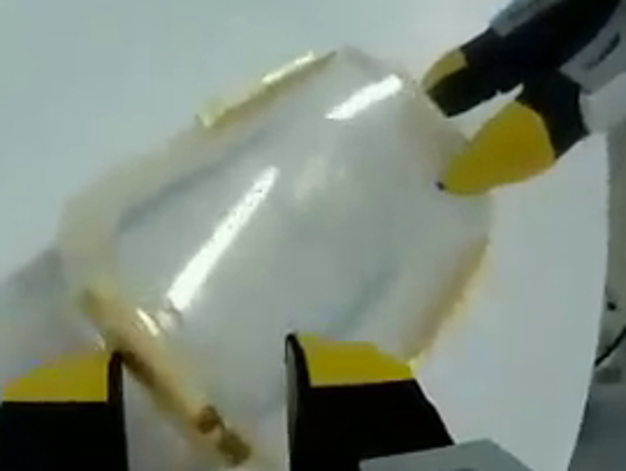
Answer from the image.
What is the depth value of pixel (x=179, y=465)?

7.0 inches

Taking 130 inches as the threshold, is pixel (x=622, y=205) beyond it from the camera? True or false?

false

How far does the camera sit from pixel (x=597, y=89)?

6.6 inches

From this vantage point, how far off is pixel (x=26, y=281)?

6.7 inches

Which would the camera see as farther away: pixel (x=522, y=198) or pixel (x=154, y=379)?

pixel (x=522, y=198)

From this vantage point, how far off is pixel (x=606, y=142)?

23.6 inches

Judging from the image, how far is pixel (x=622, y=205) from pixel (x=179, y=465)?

64.0 inches

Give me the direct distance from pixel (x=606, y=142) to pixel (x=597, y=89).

20.9 inches

